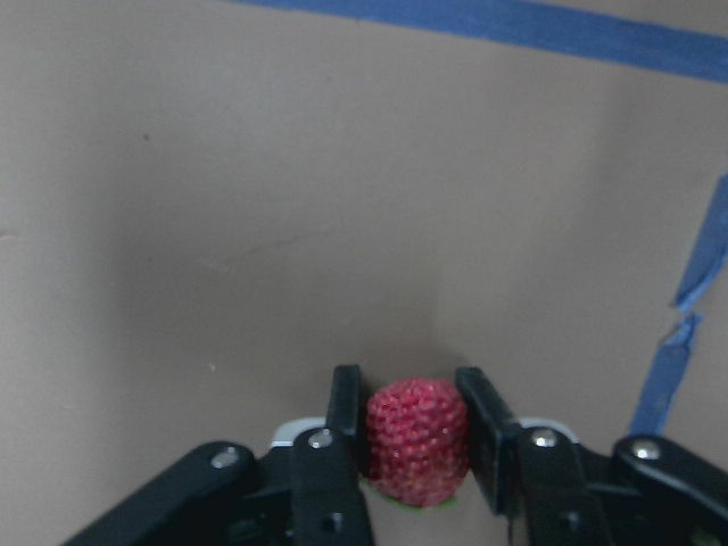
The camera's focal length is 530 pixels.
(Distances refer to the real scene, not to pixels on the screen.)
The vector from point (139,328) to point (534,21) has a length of 5.2 inches.
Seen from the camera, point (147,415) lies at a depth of 6.4 inches.
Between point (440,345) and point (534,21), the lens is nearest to point (534,21).
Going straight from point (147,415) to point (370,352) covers 2.8 inches.
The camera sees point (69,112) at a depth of 5.4 inches.
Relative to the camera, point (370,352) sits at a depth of 6.0 inches.
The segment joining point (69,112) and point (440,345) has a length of 4.6 inches.
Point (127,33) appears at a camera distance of 5.1 inches.
